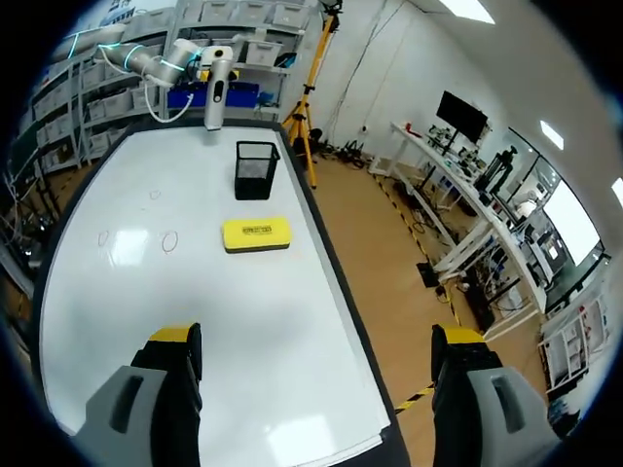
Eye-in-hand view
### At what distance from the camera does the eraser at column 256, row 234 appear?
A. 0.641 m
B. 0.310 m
B

